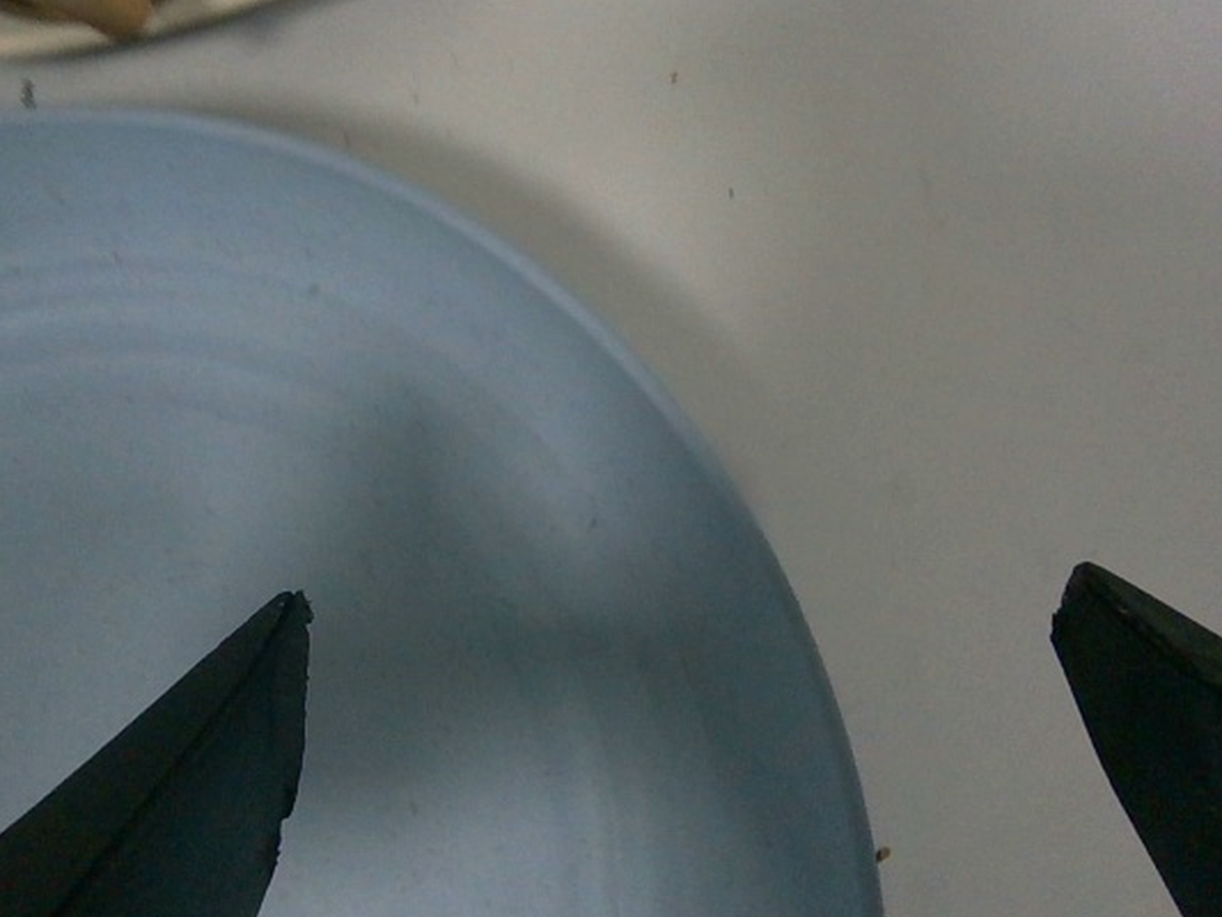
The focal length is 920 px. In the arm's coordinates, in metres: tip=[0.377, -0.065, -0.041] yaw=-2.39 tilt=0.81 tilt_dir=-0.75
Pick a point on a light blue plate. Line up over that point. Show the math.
Light blue plate: pixel (173, 370)
Spot straight below the gripper: (637, 609)
Gap right in the picture ≈ -0.072 m
Gap up in the picture ≈ 0.036 m
Picture right, in the arm's axes = (cos(yaw), sin(yaw)) = (cos(-2.39), sin(-2.39)) = (-0.731, -0.683)
Picture up, in the arm's axes = (-sin(yaw), cos(yaw)) = (0.683, -0.731)
Move = gap right × picture right + gap up × picture up = -0.072 × (-0.731, -0.683) + 0.036 × (0.683, -0.731) = (0.077, 0.023) m
Target = tip + move = (0.377, -0.065) + (0.077, 0.023) = (0.454, -0.042) m
Length of the move = √(0.077² + 0.023²) = 0.080 m
Lined up before moving (within 0.02 m)? 0.080 ≥ 0.02, so no
